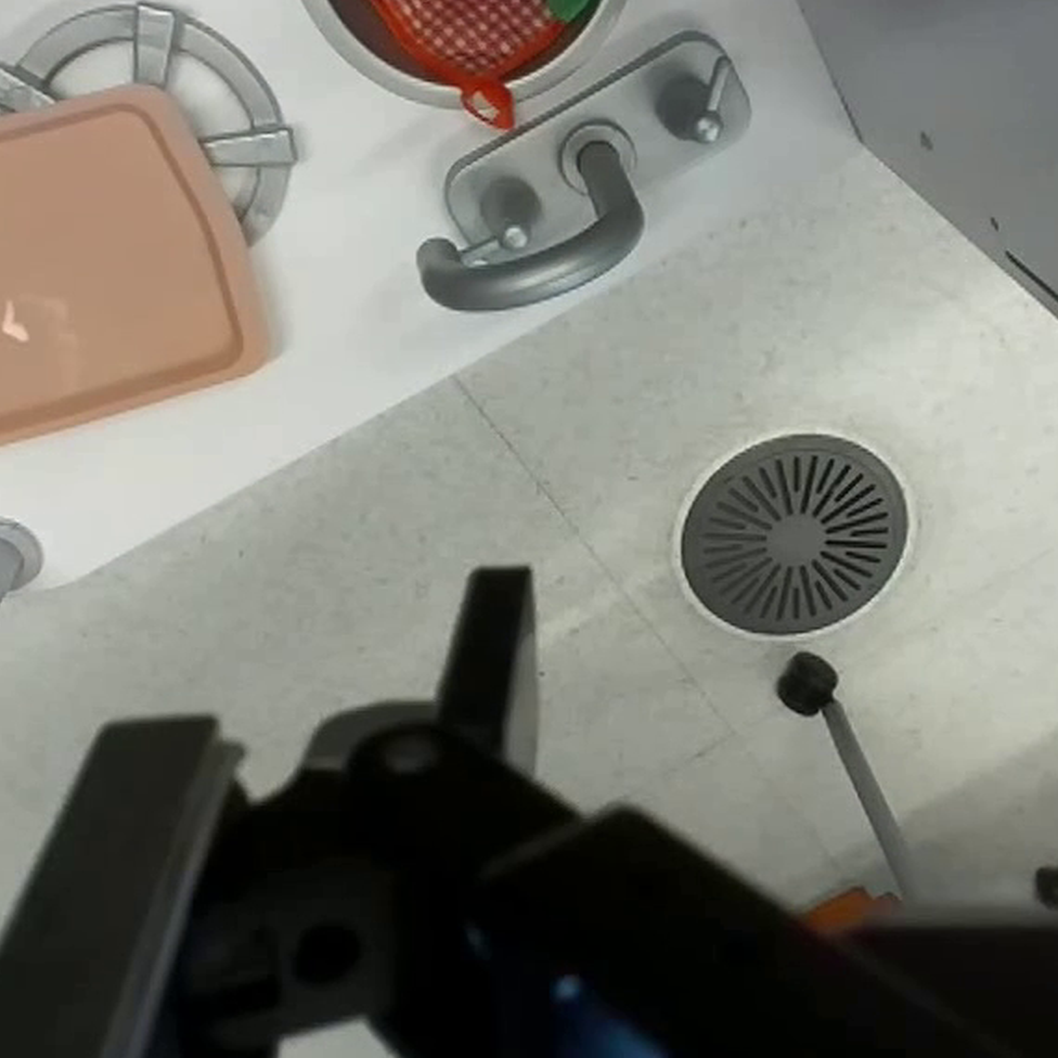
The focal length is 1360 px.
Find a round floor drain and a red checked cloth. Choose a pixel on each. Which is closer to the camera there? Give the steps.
Round floor drain: pixel (795, 518), depth ≈ 127.5 cm
Red checked cloth: pixel (474, 30), depth ≈ 66.3 cm
Compare the depths: 66.3 < 127.5
Closer to the camera: red checked cloth
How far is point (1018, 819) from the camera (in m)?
1.475
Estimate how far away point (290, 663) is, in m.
1.312
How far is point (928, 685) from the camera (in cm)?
138.3
